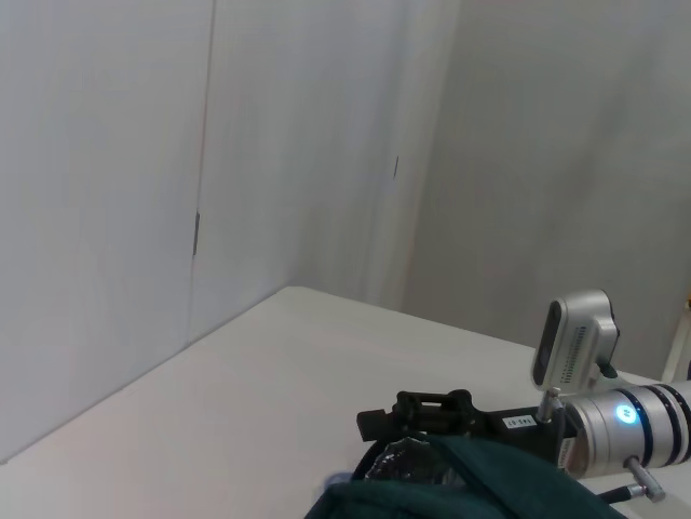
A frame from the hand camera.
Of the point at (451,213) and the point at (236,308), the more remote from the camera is the point at (451,213).
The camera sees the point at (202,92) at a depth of 58cm.
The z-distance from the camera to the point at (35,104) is 41cm.
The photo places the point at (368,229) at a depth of 124cm.
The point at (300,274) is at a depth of 96cm.
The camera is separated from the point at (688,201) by 144cm.
